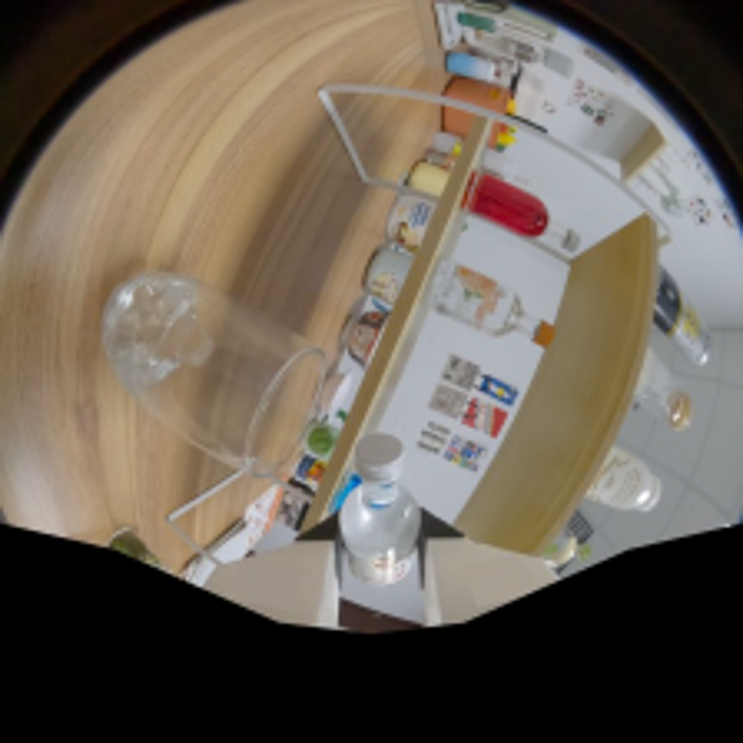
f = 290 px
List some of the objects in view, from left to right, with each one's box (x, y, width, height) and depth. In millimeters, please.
clear drinking glass: [103, 272, 222, 206]; 89 mm
wooden shelf: [302, 116, 189, 415]; 169 mm
glass jar: [342, 308, 46, 60]; 563 mm
glass jar: [365, 245, 46, 63]; 547 mm
glass jar: [388, 196, 47, 56]; 514 mm
glass jar: [408, 159, 43, 37]; 508 mm
glass jar: [425, 149, 29, 23]; 517 mm
wooden shelf: [454, 216, 203, 338]; 202 mm
red bottle: [468, 172, 109, 80]; 169 mm

